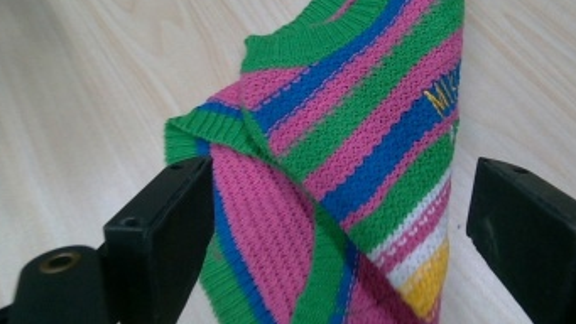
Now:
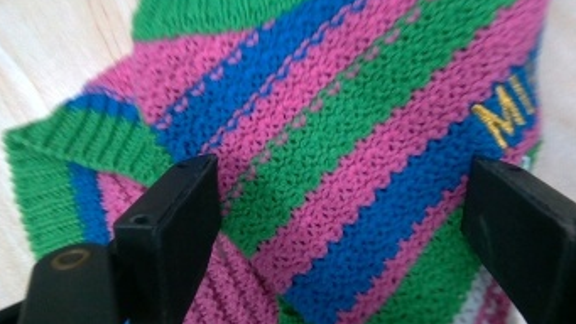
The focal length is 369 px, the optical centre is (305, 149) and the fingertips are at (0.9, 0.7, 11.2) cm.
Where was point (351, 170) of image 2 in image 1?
[359, 136]
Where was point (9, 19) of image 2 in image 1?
[164, 65]
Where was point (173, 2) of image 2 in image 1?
[265, 54]
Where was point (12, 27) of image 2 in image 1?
[165, 70]
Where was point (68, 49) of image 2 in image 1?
[196, 81]
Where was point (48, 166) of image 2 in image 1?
[186, 140]
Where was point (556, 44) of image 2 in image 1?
[469, 71]
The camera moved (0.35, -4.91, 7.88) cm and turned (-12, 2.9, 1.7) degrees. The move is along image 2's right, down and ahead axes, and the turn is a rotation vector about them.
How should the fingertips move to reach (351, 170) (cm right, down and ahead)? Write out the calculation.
Same point in image 1: (359, 136)
Lens distortion: small
Without the rotation = (359, 136) rotated by (12, -2.9, -1.7) degrees = (340, 56)
Parallax in y = 56 - 170 = -114 px
Pixels from centre = 56 - 149 = -93 px
Depth = (focal length · move down - pixels from centre · move ahead) / parallax = (369 · (-4.91) - (-93) · 7.88) / (-114) = (-1811.79 - (-732.84)) / (-114) = -1078.95 / (-114) = 9.5 cm
Right of the camera = (x - centre x) · depth / focal length = (351 - 305) · 9.5 / 369 = 1.2 cm
Down from the camera = (y - centre y) · depth / focal length = (170 - 149) · 9.5 / 369 = 0.5 cm
From the fingertips = (right, down, depth) - fingertips = (1.2, 0.5, 9.5) - (0.9, 0.7, 11.2) = (0.3, -0.2, -1.7) cm
Would the fingertips close on that exact spot? yes
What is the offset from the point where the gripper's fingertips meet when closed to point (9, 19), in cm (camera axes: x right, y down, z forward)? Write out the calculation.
Same point in image 1: (164, 65)
Lens distortion: small
Without the rotation = (164, 65) rotated by (12, -2.9, -1.7) degrees = (127, -20)
Parallax in x = 127 - 9 = 118 px
Pixels from centre = 127 - 305 = -178 px
Depth = (focal length · move right - pixels from centre · move ahead) / parallax = (369 · 0.35 - (-178) · 7.88) / 118 = (129.15 - (-1402.64)) / 118 = 1531.79 / 118 = 13.0 cm
Right of the camera ≈ -10.6 cm
Down from the camera ≈ -4.7 cm
From the fingertips = (right, down, depth) - fingertips = (-10.6, -4.7, 13.0) - (0.9, 0.7, 11.2) = (-11.5, -5.4, 1.8) cm
Would the fingertips close on that exact spot? no
